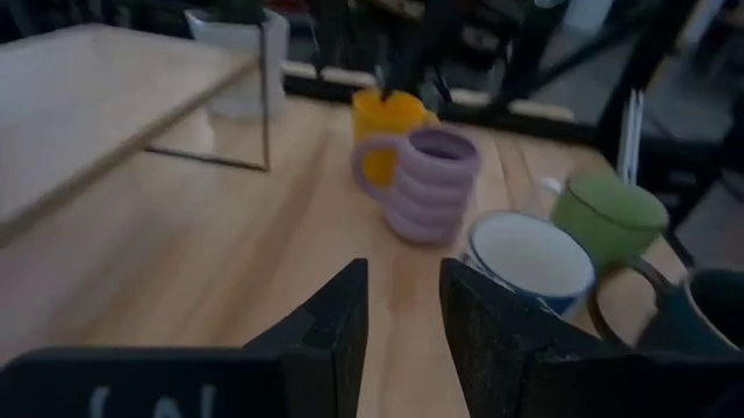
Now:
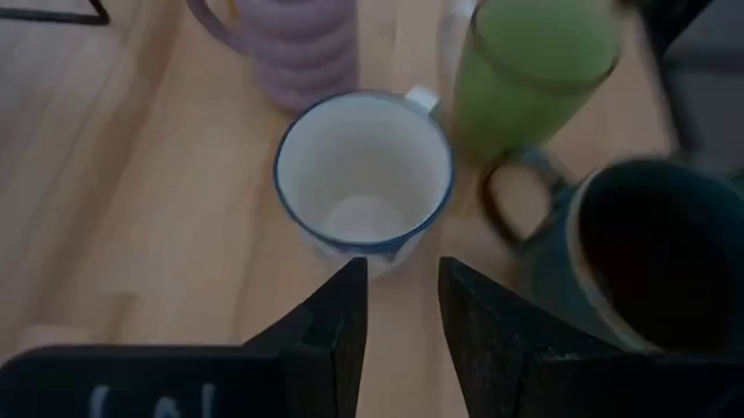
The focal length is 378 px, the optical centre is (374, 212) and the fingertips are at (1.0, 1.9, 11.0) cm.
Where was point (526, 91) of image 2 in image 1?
[615, 225]
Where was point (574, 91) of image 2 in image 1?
[650, 228]
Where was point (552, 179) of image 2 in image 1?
[656, 280]
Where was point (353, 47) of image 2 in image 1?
[464, 205]
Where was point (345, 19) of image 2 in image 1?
[467, 181]
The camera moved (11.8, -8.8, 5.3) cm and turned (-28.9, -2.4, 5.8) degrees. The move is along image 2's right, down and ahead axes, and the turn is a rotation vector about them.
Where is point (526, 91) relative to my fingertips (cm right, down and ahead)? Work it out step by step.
In image 1: (615, 225)
Lens distortion: small
Without the rotation = (615, 225) rotated by (28.9, 2.4, -5.8) degrees = (664, -15)
Disparity in x = 664 - 526 = 138 px
Pixels from centre = 664 - 374 = 290 px
Depth = (focal length * move right - pixels from centre * move ahead) / disparity = (378 * 11.8 - 290 * 5.3) / 138 = (4460.4 - 1537) / 138 = 2923.4 / 138 = 21.2 cm
Right of the camera = (x - centre x) * depth / focal length = (526 - 374) * 21.2 / 378 = 8.5 cm
Down from the camera = (y - centre y) * depth / focal length = (91 - 212) * 21.2 / 378 = -6.8 cm
From the fingertips = (right, down, depth) - fingertips = (8.5, -6.8, 21.2) - (1.0, 1.9, 11.0) = (7.5, -8.7, 10.2) cm
Between the fingers? no
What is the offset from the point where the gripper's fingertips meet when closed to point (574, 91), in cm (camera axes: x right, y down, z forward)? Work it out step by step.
In image 1: (650, 228)
Lens distortion: small
Without the rotation = (650, 228) rotated by (28.9, 2.4, -5.8) degrees = (706, -16)
Disparity in x = 706 - 574 = 132 px
Pixels from centre = 706 - 374 = 332 px
Depth = (focal length * move right - pixels from centre * move ahead) / disparity = (378 * 11.8 - 332 * 5.3) / 132 = (4460.4 - 1759.6) / 132 = 2700.8 / 132 = 20.5 cm
Right of the camera: about 11.0 cm
Down from the camera: about -6.7 cm
From the fingertips = (right, down, depth) - fingertips = (11.0, -6.7, 20.5) - (1.0, 1.9, 11.0) = (10.0, -8.6, 9.5) cm
Between the fingers? no
